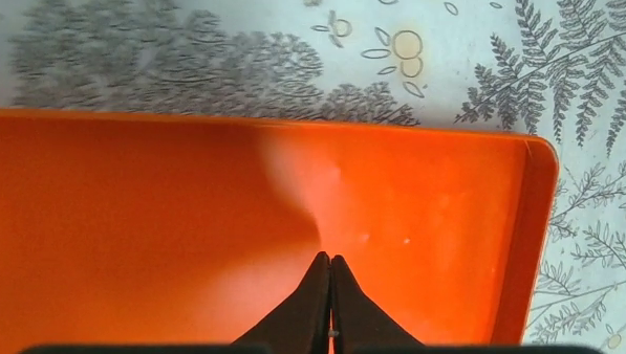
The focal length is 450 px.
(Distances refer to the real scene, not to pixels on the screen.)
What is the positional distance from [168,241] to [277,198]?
39mm

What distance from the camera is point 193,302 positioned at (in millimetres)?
162

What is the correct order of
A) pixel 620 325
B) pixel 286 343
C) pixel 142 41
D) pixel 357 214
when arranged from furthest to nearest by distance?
pixel 620 325, pixel 357 214, pixel 142 41, pixel 286 343

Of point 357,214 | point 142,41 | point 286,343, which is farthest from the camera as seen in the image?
point 357,214

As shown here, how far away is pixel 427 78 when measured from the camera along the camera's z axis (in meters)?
0.164

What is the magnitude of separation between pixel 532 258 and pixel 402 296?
60mm

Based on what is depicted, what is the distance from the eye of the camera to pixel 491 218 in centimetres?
18.7

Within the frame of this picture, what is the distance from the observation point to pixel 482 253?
0.191 meters

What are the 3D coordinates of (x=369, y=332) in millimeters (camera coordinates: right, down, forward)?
(11, 29, 82)

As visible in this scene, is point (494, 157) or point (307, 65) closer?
point (307, 65)

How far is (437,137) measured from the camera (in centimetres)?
17.0

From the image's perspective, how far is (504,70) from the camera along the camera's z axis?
0.171 metres

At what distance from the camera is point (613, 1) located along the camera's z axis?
176 mm

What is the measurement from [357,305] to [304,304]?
0.012 meters

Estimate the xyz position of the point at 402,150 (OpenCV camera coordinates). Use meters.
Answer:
(0.033, -0.010, 0.168)

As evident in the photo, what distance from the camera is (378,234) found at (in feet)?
0.572

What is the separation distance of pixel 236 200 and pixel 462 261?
0.330 feet

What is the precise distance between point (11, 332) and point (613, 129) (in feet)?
0.812

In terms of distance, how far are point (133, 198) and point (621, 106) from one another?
7.91 inches

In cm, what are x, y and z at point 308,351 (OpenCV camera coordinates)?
(-0.1, 2.9, 7.3)

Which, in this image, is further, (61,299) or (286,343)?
(61,299)

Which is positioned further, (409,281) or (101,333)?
(409,281)

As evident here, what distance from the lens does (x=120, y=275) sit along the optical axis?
0.153m
